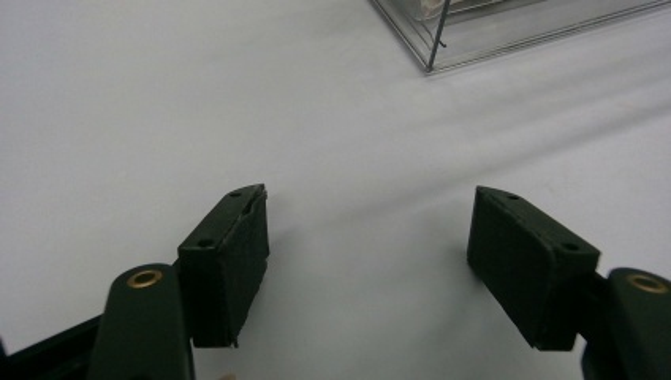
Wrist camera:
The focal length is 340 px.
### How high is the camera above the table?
~103 mm

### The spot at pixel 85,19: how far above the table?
~0 mm

